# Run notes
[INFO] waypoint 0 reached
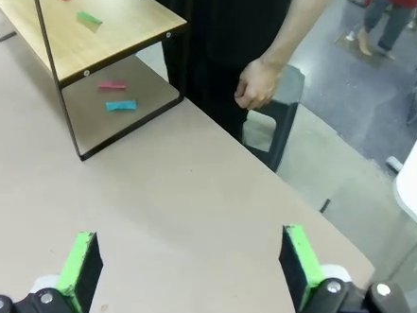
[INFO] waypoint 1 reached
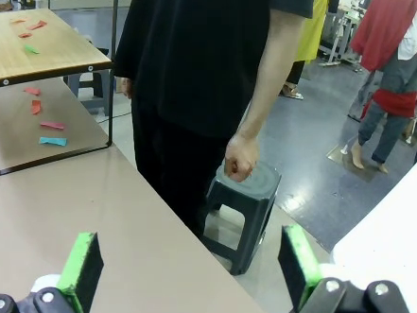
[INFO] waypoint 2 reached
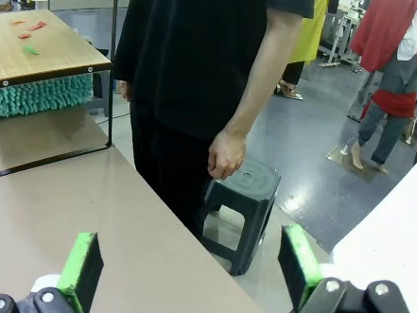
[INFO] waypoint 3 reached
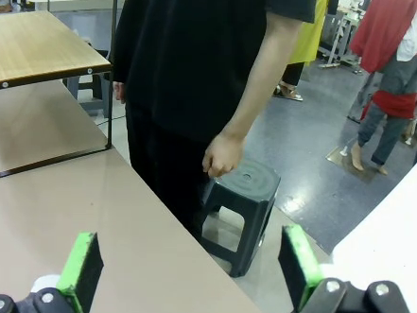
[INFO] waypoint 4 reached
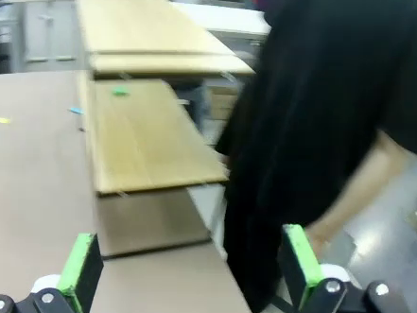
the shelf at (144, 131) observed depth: 593mm
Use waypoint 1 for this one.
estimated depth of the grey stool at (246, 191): 1259mm
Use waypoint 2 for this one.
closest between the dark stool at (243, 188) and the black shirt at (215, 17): the black shirt
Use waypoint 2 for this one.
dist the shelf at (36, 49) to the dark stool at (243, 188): 933mm
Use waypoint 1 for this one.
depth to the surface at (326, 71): 4261mm
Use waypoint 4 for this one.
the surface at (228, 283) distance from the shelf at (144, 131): 307mm
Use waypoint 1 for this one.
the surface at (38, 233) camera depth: 401mm
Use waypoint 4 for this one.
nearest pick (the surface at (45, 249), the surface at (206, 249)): the surface at (45, 249)
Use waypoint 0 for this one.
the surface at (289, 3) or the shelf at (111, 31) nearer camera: the shelf at (111, 31)
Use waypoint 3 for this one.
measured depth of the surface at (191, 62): 637mm
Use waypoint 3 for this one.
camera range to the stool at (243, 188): 1279mm
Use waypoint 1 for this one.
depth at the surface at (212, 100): 682mm
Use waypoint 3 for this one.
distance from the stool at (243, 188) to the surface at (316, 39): 2322mm
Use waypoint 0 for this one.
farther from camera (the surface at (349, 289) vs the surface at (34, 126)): the surface at (34, 126)
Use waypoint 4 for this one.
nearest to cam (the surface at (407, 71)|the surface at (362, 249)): the surface at (407, 71)
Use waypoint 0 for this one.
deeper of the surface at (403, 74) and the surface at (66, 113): the surface at (403, 74)
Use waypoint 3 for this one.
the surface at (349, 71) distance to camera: 4590mm
